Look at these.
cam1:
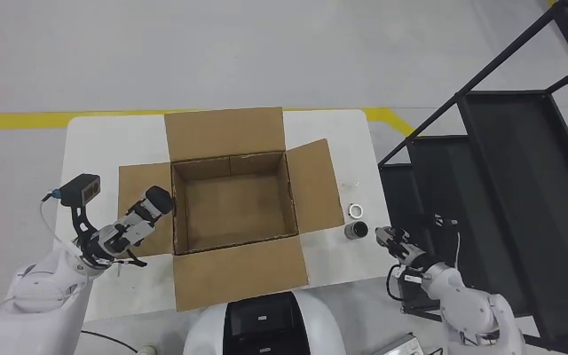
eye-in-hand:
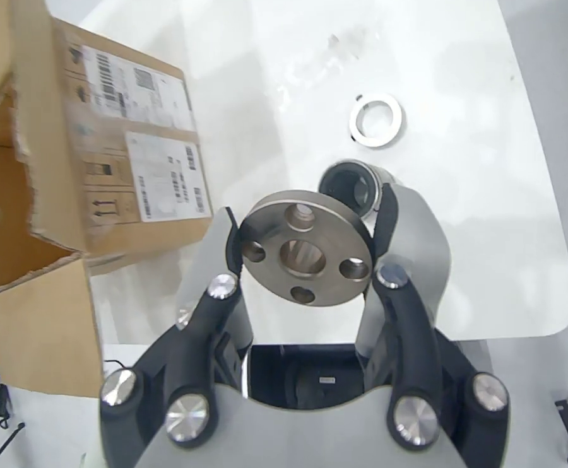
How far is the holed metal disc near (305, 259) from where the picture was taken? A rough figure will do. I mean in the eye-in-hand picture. 12 centimeters
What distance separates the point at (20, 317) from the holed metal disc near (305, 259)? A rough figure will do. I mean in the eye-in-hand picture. 39 centimeters
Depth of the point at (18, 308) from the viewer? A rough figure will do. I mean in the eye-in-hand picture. 35 centimeters
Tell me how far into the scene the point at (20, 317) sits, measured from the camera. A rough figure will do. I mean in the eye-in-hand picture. 35 centimeters
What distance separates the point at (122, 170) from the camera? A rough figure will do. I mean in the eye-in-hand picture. 31 centimeters
